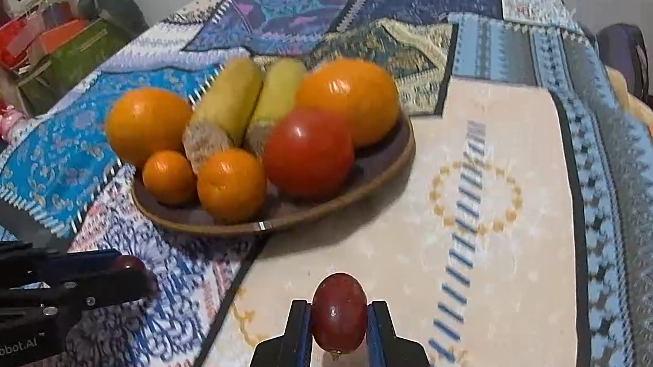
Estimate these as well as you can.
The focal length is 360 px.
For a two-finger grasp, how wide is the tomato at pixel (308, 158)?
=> Around 4.6 cm across.
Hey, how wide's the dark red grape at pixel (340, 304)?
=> Close to 1.8 cm.
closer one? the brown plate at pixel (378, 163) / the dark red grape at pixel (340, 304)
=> Looks like the dark red grape.
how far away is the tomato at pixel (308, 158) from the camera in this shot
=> I'd say 17.0 cm.
